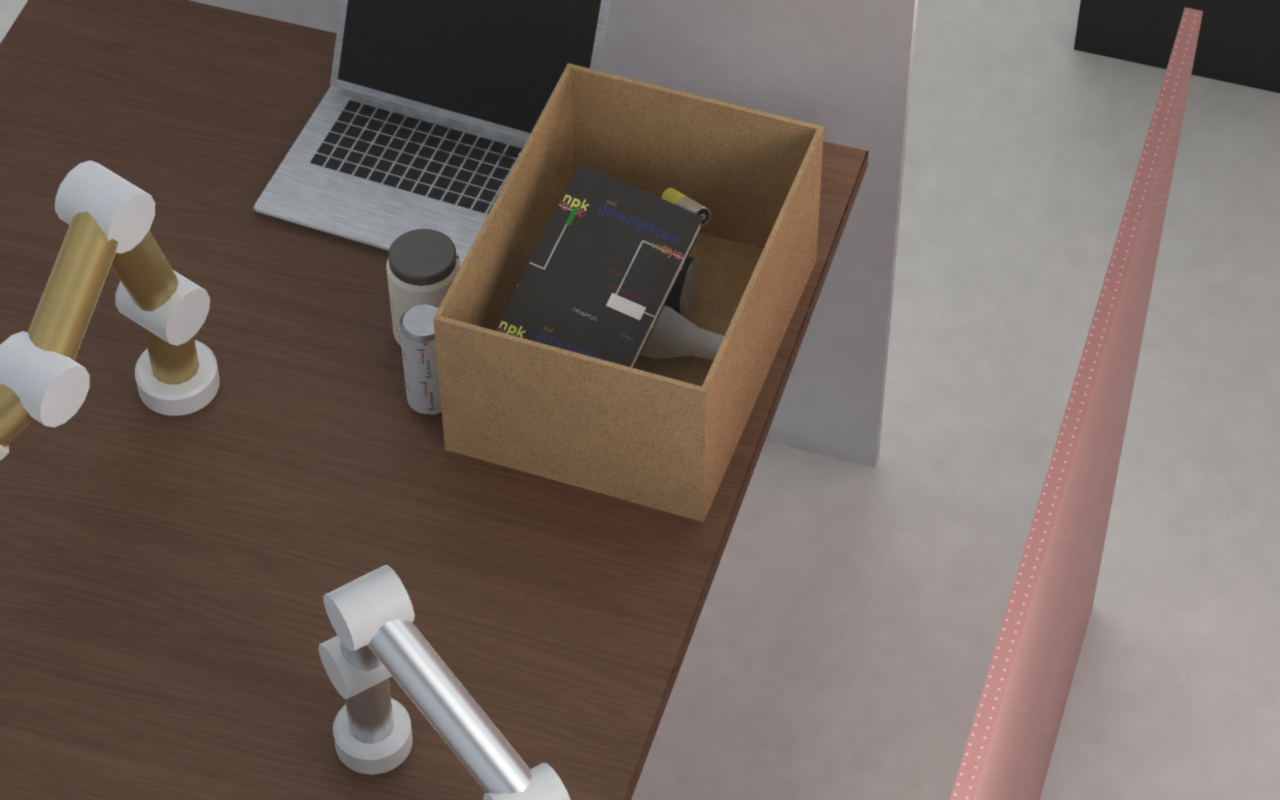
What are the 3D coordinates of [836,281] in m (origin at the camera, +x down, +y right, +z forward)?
(-0.158, 0.262, 4.072)

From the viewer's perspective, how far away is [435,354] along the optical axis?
3.30 metres

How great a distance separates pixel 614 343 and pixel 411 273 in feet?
0.80

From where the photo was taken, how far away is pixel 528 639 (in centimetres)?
319.3

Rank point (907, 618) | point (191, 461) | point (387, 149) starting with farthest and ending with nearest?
1. point (907, 618)
2. point (387, 149)
3. point (191, 461)

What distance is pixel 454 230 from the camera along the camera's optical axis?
3544 millimetres

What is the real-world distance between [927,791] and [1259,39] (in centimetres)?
142.3

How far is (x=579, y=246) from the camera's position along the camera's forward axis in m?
3.32

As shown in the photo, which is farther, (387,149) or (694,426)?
(387,149)

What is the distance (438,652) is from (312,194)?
665 mm

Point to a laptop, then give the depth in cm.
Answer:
[427, 115], 366.2 cm

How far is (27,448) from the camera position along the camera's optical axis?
3359mm

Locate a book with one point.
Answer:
(602,269)

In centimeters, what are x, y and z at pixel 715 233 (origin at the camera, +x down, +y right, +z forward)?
(-19.3, 8.8, 354.2)

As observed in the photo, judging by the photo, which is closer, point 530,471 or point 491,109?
point 530,471

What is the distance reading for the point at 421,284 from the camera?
334.3cm

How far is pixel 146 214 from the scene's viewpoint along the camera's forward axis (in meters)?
3.13

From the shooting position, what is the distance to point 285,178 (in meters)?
3.60

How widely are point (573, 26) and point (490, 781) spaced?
1.05m
